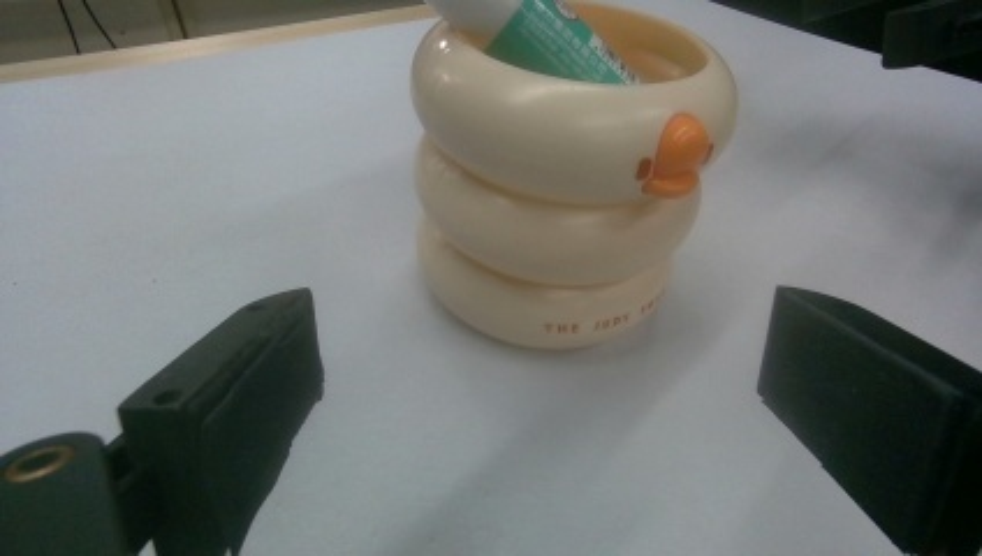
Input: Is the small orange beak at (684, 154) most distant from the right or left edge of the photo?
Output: left
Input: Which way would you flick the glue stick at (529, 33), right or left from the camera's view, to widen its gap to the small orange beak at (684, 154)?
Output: left
